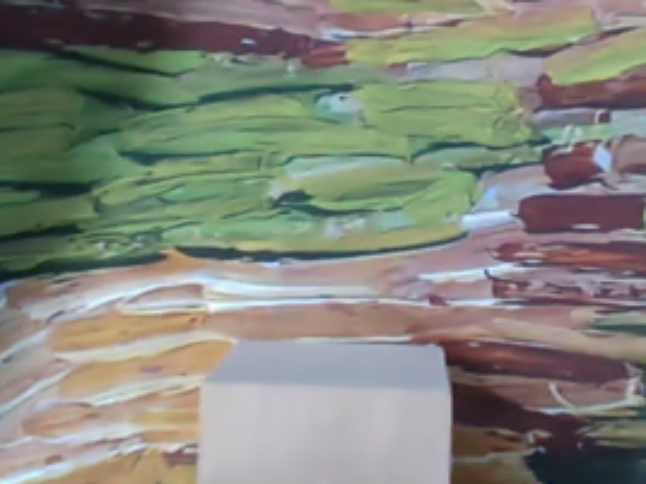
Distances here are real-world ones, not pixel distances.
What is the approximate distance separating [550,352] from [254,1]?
0.423 ft

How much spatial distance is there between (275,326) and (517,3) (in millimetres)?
113

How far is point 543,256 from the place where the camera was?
0.996ft

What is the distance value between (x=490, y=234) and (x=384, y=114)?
4.5 cm

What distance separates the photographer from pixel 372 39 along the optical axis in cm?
30.1

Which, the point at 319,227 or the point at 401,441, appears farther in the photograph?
the point at 319,227

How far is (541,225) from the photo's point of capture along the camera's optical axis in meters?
0.30

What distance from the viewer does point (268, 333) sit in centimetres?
31.0

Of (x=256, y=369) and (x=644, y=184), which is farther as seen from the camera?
(x=644, y=184)

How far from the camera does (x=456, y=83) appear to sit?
30.1 centimetres

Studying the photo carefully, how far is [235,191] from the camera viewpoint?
0.31 m

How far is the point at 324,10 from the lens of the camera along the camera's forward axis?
0.30m

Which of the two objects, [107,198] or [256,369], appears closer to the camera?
[256,369]

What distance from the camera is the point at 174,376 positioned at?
12.27 inches

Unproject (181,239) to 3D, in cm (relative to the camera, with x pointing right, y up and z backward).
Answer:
(-4.0, 0.1, -30.8)

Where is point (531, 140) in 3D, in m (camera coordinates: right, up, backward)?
(0.058, 0.028, -0.301)

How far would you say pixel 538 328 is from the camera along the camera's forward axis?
305 millimetres

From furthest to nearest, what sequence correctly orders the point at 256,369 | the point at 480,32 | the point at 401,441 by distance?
1. the point at 480,32
2. the point at 256,369
3. the point at 401,441

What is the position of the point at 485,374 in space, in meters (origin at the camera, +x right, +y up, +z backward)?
(0.046, -0.037, -0.306)

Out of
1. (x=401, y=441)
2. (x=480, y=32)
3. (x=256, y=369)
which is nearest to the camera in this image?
(x=401, y=441)

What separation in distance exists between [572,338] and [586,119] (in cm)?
6.2

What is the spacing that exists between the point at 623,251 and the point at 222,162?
0.12 metres

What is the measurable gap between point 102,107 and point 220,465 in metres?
0.11
